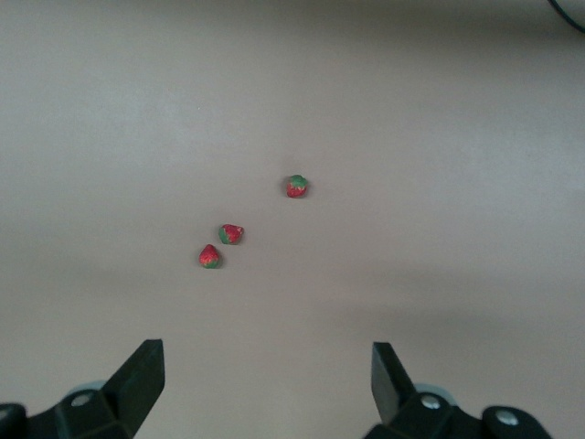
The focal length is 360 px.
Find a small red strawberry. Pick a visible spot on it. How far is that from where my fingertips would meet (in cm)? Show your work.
Where the fingertips would meet: at (271, 349), depth: about 16.4 cm
Small red strawberry: at (210, 258), depth: about 55.2 cm
Ahead = object depth - fingertip depth = 55.2 - 16.4 = 38.8 cm
Right of the fingertips: about -12.0 cm
Down from the fingertips: about -0.1 cm
Straight-line distance = sqrt(ahead^2 + right^2 + down^2) = sqrt(38.8^2 + (-12.0)^2 + (-0.1)^2) = 40.6 cm
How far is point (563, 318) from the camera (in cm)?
58.0
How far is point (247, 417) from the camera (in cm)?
60.5
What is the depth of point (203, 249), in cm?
57.8
